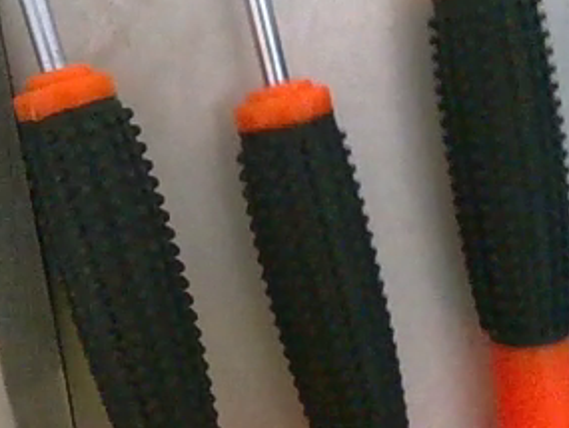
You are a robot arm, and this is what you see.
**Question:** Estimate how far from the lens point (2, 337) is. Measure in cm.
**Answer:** approximately 8.7 centimetres

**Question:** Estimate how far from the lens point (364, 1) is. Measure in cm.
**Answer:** approximately 9.5 centimetres

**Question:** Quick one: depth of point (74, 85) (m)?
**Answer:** approximately 0.081 metres

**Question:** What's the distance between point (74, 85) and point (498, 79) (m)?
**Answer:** approximately 0.047 metres

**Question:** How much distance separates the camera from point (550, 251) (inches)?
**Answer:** approximately 3.8 inches

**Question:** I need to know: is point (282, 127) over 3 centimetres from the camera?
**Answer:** yes

